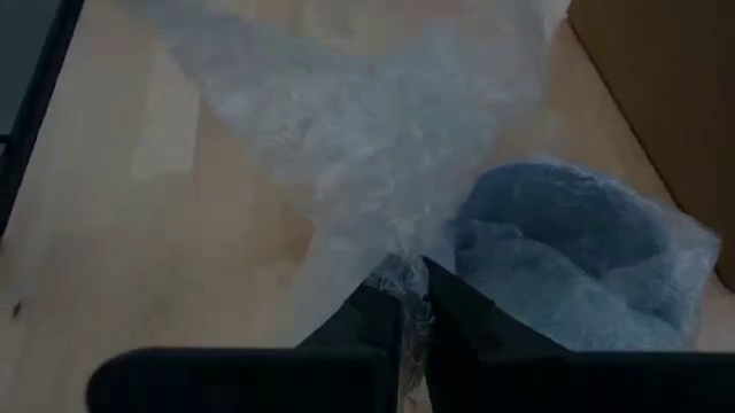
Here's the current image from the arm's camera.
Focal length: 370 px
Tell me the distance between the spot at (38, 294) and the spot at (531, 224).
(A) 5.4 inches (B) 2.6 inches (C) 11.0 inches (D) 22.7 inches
C

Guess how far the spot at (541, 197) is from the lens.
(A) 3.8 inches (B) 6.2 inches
B

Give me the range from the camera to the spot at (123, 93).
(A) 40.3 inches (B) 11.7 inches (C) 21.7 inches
B

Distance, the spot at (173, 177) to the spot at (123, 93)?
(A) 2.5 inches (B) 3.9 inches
B

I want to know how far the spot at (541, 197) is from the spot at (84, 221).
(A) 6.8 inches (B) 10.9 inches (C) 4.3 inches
B

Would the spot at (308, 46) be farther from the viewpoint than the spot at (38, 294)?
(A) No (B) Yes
B

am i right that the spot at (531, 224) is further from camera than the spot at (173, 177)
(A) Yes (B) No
B

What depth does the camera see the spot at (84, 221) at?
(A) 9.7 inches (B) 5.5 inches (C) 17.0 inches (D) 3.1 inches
A

